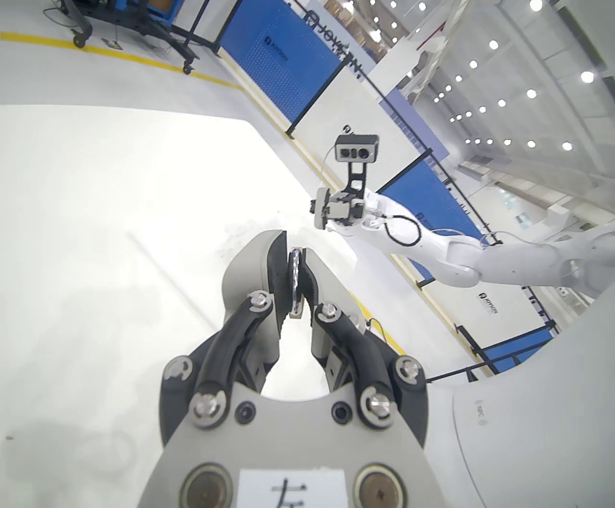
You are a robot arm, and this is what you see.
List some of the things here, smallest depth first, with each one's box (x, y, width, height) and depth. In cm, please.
- white partition panel: [174, 0, 63, 42], 250.3 cm
- blue partition panel: [221, 0, 119, 122], 261.0 cm
- white partition panel: [295, 69, 124, 121], 267.8 cm
- blue partition panel: [382, 161, 100, 118], 280.0 cm
- blue partition panel: [483, 329, 69, 43], 293.8 cm
- white partition panel: [428, 281, 116, 67], 317.1 cm
- white partition panel: [364, 37, 58, 58], 413.2 cm

